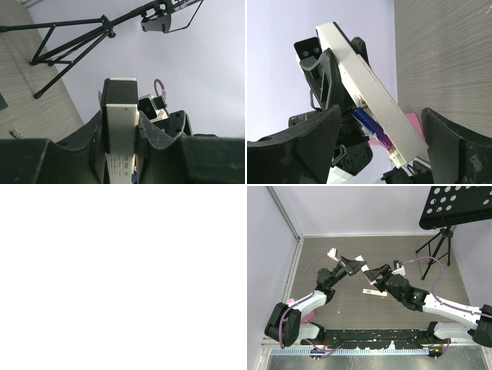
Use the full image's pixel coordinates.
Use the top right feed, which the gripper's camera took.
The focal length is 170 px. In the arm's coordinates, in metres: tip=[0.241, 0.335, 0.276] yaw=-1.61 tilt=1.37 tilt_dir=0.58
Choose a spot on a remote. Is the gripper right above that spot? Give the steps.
Remote: at (373, 95)
Where the gripper would land: (380, 111)
Offset right in the picture ≈ 0.015 m, ignoring height (the point only appears left of the landing spot because of the viewpoint)
Offset up in the picture ≈ 0.014 m
Picture right, in the arm's axes = (cos(yaw), sin(yaw)) = (cos(-1.61), sin(-1.61)) = (-0.039, -0.999)
Picture up, in the arm's axes = (-sin(yaw), cos(yaw)) = (0.999, -0.039)
Move = offset right × picture right + offset up × picture up = 0.015 × (-0.039, -0.999) + 0.014 × (0.999, -0.039) = (0.013, -0.016) m
Target = tip + move = (0.241, 0.335) + (0.013, -0.016) = (0.254, 0.319) m
Distance to move = √(0.013² + (-0.016)²) = 0.021 m
Lined up (within 0.02 m)? 0.021 ≥ 0.02, so no
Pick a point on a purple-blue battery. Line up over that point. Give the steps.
Purple-blue battery: at (372, 128)
Where the gripper would land: (380, 111)
Offset right in the picture ≈ 0.012 m, ignoring height (the point only appears left of the landing spot because of the viewpoint)
Offset up in the picture ≈ -0.013 m
Picture right, in the arm's axes = (cos(yaw), sin(yaw)) = (cos(-1.61), sin(-1.61)) = (-0.039, -0.999)
Picture up, in the arm's axes = (-sin(yaw), cos(yaw)) = (0.999, -0.039)
Move = offset right × picture right + offset up × picture up = 0.012 × (-0.039, -0.999) + (-0.013) × (0.999, -0.039) = (-0.013, -0.011) m
Target = tip + move = (0.241, 0.335) + (-0.013, -0.011) = (0.228, 0.324) m
Distance to move = √((-0.013)² + (-0.011)²) = 0.017 m
Lined up before the move (within 0.02 m)? 0.017 < 0.02, so yes
